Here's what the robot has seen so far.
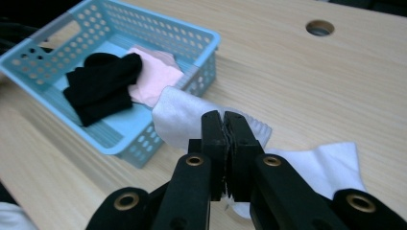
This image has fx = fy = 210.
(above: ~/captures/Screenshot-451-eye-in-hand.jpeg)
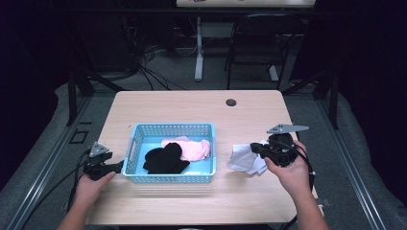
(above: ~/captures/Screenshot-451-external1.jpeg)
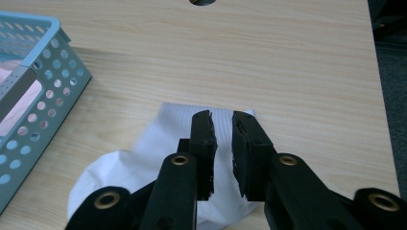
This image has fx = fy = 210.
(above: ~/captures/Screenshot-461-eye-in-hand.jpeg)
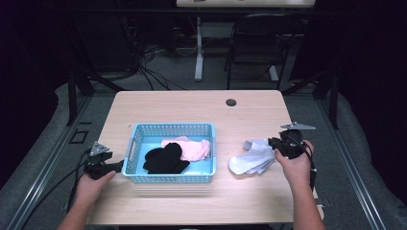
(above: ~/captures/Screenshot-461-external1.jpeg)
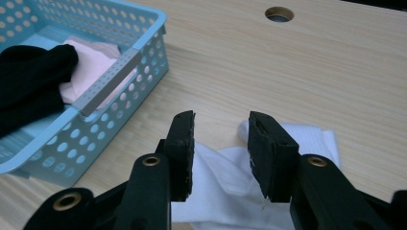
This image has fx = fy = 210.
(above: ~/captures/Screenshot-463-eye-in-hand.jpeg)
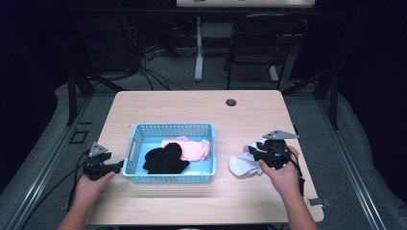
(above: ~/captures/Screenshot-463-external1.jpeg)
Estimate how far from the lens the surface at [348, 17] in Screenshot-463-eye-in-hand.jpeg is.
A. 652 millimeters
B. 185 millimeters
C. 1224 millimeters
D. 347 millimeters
D. 347 millimeters
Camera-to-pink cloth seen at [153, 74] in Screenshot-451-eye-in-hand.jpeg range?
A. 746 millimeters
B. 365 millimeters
B. 365 millimeters
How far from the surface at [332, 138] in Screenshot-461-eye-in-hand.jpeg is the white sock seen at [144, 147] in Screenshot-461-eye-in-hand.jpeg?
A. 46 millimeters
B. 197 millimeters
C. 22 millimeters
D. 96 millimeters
B. 197 millimeters
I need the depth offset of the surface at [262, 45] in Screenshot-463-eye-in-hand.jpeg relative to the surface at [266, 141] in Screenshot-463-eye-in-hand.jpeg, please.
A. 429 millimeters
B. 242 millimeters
B. 242 millimeters
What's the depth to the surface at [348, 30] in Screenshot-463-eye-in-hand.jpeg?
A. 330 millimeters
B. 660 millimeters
A. 330 millimeters
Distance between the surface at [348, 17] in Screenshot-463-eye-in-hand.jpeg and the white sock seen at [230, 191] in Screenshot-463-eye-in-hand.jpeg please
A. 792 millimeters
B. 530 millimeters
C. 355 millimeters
C. 355 millimeters
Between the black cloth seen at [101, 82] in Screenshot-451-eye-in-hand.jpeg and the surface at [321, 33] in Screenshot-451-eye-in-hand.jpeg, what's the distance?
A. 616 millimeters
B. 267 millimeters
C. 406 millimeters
C. 406 millimeters
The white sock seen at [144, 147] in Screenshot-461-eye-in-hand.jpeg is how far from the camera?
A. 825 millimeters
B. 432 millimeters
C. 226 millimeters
C. 226 millimeters
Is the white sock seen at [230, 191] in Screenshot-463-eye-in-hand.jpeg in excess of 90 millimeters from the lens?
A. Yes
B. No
A. Yes
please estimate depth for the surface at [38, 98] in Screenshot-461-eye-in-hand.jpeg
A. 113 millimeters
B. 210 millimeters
B. 210 millimeters
